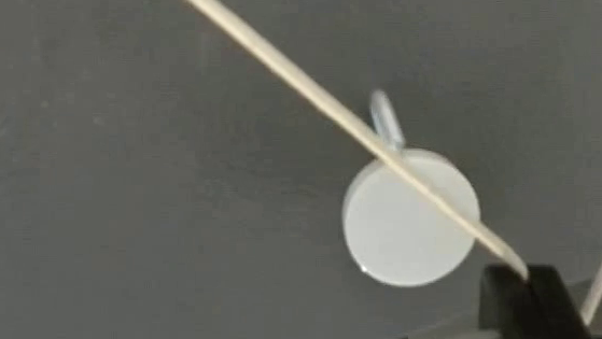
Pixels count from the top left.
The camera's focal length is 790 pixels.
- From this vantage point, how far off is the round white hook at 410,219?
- 7.4 inches
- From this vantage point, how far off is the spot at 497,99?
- 7.3 inches
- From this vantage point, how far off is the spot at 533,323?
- 5.3 inches
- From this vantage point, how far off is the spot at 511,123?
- 7.4 inches
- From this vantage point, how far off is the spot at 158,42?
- 7.0 inches
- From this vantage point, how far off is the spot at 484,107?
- 7.3 inches
